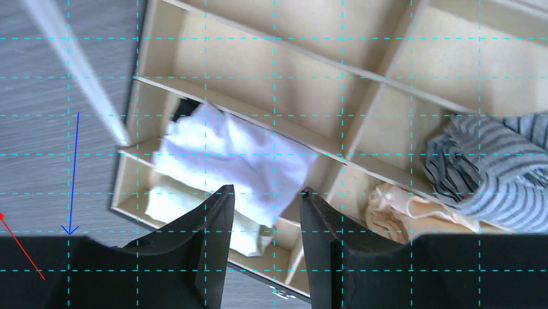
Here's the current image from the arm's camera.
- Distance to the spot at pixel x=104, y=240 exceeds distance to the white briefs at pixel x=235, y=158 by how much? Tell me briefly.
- Roughly 12.4 cm farther from the camera.
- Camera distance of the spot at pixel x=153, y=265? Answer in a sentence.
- That's 4.9 cm.
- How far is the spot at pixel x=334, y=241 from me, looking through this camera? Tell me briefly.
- Somewhere near 7.5 cm.
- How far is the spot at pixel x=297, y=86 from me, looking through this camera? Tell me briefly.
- 22.6 cm from the camera.
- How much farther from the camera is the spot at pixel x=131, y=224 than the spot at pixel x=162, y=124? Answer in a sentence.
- Depth difference is 4.8 cm.
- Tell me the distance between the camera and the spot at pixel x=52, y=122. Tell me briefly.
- Depth: 28.6 cm.
